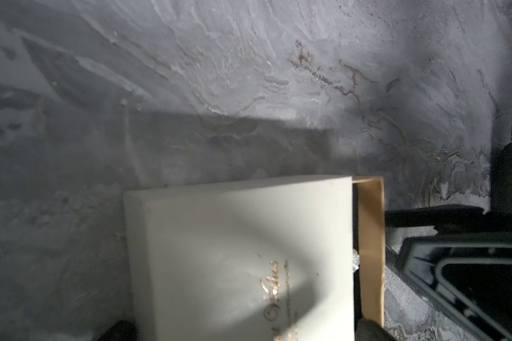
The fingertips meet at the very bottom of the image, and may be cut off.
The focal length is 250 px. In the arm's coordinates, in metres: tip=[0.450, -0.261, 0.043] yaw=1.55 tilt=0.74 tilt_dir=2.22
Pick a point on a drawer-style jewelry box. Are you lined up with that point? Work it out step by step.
Drawer-style jewelry box: at (225, 277)
Spot straight below the gripper: (248, 336)
Error right in the picture ≈ -0.014 m
Error up in the picture ≈ 0.026 m
Picture right, in the arm's axes = (cos(yaw), sin(yaw)) = (cos(1.55), sin(1.55)) = (0.021, 1.000)
Picture up, in the arm's axes = (-sin(yaw), cos(yaw)) = (-1.000, 0.021)
Move = error right × picture right + error up × picture up = -0.014 × (0.021, 1.000) + 0.026 × (-1.000, 0.021) = (-0.026, -0.013) m
Goal = tip + move = (0.450, -0.261) + (-0.026, -0.013) = (0.424, -0.274) m
Length of the move = √((-0.026)² + (-0.013)²) = 0.029 m
Lined up (within 0.02 m)? 0.029 ≥ 0.02, so no
